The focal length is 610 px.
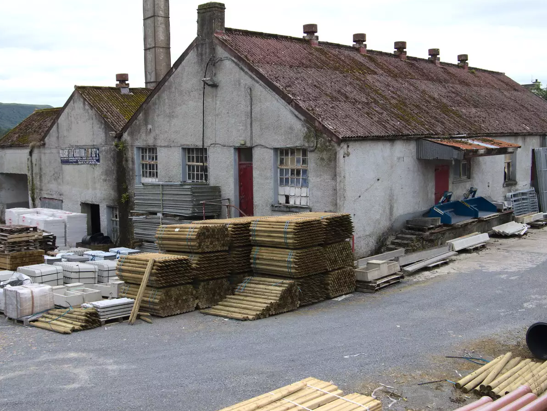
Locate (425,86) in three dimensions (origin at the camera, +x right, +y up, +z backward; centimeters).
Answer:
(621, 486, -2495)

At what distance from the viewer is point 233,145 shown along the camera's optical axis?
18673 mm

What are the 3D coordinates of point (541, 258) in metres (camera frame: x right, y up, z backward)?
(7.70, -1.51, -17.85)

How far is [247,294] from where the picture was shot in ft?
45.8

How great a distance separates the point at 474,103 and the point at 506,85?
8.27 metres

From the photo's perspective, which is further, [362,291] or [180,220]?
[180,220]

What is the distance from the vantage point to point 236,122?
18.5 meters

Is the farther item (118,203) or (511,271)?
(118,203)

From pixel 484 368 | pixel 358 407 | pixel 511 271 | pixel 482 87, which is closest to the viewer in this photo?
pixel 358 407

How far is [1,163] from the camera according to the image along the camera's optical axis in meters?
30.0

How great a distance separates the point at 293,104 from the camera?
55.1ft

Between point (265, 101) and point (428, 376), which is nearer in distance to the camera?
point (428, 376)

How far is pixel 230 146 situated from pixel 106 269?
565 cm

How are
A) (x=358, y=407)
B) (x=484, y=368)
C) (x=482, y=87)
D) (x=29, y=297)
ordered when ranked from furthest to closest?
(x=482, y=87)
(x=29, y=297)
(x=484, y=368)
(x=358, y=407)

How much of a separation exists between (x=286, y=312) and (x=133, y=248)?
875 cm

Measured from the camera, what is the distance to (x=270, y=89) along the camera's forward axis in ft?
57.0

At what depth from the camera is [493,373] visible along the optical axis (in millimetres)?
9158

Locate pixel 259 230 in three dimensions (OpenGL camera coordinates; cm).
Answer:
(-34, -59, -1425)

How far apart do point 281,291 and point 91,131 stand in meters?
13.5

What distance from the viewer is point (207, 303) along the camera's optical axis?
46.3 feet

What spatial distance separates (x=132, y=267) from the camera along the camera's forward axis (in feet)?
45.5

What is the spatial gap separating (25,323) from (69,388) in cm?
460

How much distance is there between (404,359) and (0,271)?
1208 centimetres
